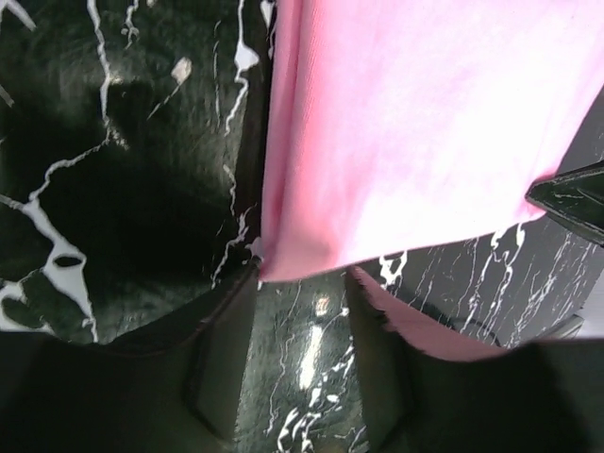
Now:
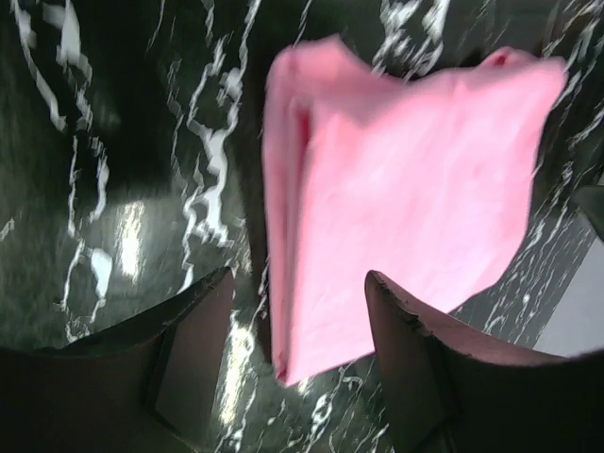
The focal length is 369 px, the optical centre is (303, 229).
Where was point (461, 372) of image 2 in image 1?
on the gripper
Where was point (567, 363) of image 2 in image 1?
on the gripper
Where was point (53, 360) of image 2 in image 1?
on the gripper
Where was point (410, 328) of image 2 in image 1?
on the gripper
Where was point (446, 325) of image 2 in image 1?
on the gripper
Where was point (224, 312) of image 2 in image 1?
on the gripper
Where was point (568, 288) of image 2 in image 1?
out of view
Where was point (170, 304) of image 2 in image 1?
on the gripper
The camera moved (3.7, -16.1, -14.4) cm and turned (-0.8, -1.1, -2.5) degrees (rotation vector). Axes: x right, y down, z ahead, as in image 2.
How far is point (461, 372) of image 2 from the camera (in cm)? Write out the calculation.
In image 1: it moves with the camera, so can't triangulate
Depth by eye: about 6.2 cm
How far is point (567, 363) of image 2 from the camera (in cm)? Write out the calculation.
In image 1: it moves with the camera, so can't triangulate
Depth by eye: about 4.1 cm
